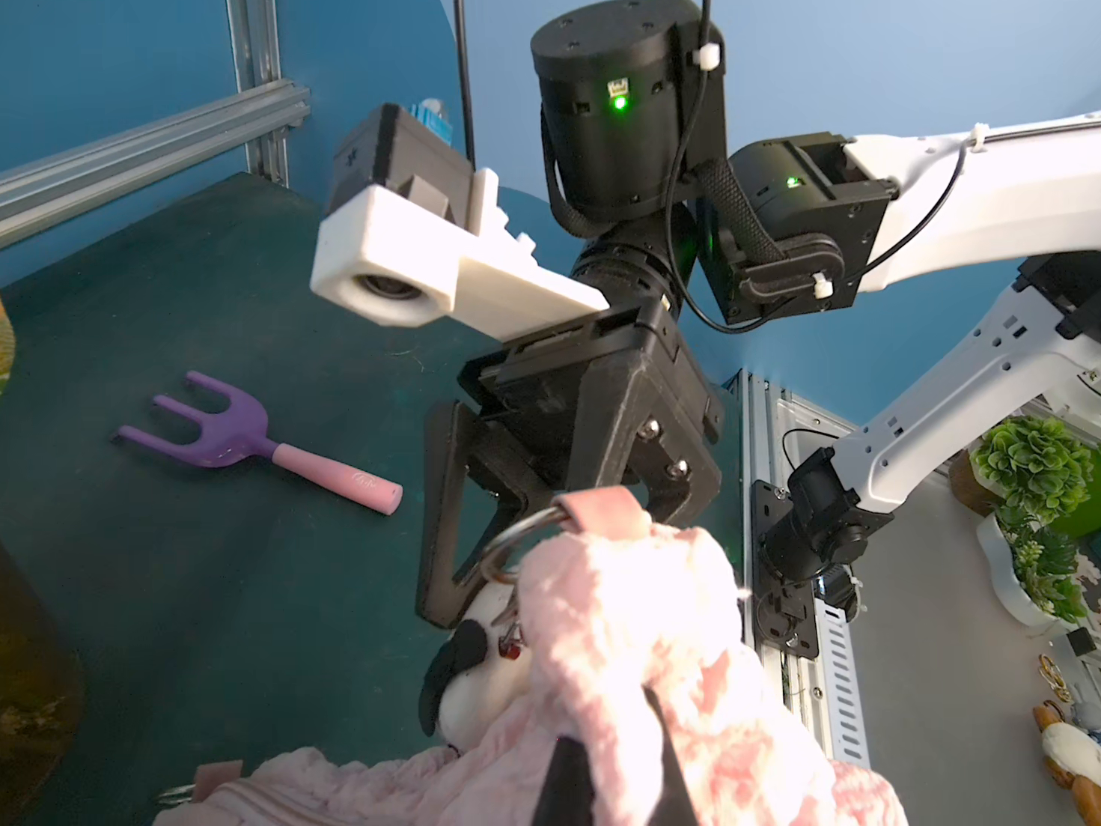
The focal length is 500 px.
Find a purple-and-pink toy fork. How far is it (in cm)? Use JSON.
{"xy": [235, 430], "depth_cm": 40.1}
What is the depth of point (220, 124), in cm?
51.4
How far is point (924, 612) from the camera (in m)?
0.598
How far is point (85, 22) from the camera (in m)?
0.406
